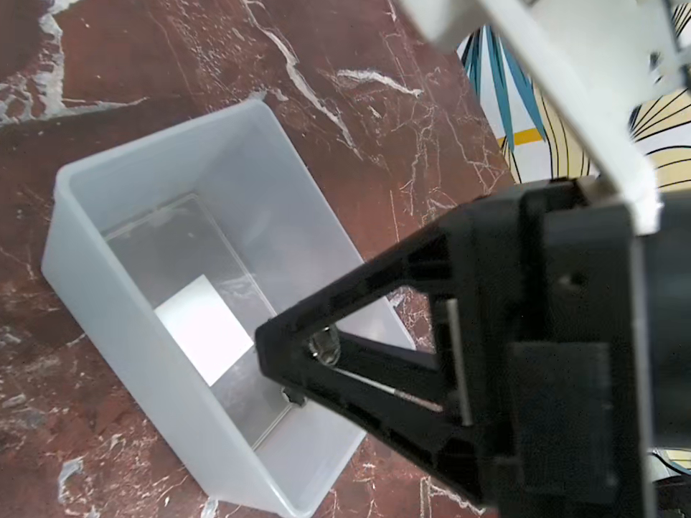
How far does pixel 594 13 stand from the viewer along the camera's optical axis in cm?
10.7

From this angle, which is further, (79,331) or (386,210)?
(386,210)

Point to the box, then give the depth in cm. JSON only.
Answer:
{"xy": [118, 298], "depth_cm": 17.1}

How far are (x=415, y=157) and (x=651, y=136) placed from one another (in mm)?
307

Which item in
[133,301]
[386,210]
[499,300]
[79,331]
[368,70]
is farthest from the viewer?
[368,70]

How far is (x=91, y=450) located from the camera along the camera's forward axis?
201mm

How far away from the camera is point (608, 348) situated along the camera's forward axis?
2.99 inches

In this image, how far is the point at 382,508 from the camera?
0.29 metres

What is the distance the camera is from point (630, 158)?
0.09m

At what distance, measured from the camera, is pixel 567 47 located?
107 mm

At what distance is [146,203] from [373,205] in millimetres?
191

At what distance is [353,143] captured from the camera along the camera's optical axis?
0.40 m

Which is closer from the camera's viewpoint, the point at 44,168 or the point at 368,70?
the point at 44,168

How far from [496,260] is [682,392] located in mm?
43

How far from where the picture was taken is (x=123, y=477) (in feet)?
0.67

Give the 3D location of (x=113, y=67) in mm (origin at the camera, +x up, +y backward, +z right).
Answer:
(97, -273, -126)

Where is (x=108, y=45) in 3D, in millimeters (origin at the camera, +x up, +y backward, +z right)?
(109, -275, -130)

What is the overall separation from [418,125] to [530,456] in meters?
0.43
